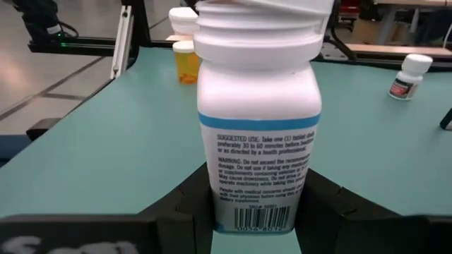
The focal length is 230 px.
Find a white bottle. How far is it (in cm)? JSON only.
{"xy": [258, 42], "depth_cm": 5.7}
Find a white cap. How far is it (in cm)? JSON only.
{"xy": [417, 64], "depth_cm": 34.1}
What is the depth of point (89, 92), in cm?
209.6
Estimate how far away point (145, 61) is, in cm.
47.9
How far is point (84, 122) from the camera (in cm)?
31.0
